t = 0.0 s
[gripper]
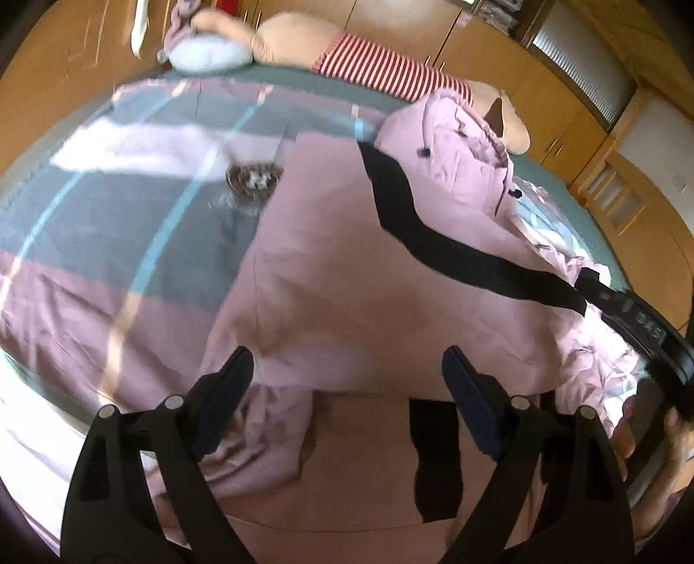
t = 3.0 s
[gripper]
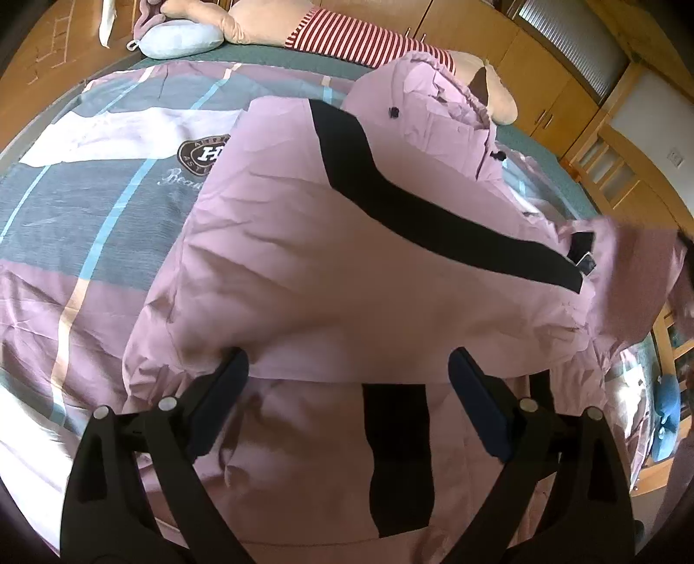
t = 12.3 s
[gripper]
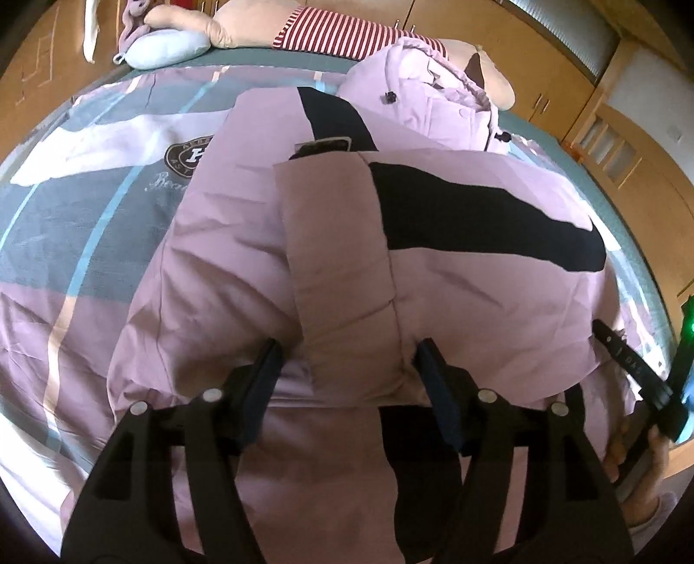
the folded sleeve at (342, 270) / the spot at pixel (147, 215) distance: 185 mm
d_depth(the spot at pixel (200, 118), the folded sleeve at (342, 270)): 159 mm
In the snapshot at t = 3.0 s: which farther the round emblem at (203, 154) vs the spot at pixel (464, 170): the spot at pixel (464, 170)
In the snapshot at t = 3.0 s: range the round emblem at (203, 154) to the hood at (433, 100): 443 mm
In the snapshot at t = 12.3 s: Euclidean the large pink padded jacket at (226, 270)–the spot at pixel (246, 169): 67 mm
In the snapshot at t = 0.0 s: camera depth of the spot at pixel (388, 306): 188 mm
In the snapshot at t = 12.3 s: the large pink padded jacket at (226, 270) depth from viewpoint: 116 mm
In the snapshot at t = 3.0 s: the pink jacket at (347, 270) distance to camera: 163 mm
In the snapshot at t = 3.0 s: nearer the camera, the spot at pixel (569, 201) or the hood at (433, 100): the hood at (433, 100)
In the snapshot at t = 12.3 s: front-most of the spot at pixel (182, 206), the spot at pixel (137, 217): the spot at pixel (182, 206)
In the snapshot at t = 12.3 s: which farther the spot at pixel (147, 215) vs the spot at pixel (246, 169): the spot at pixel (147, 215)
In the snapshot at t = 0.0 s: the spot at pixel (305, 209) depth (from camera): 203 mm
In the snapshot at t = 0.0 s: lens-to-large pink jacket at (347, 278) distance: 185 mm
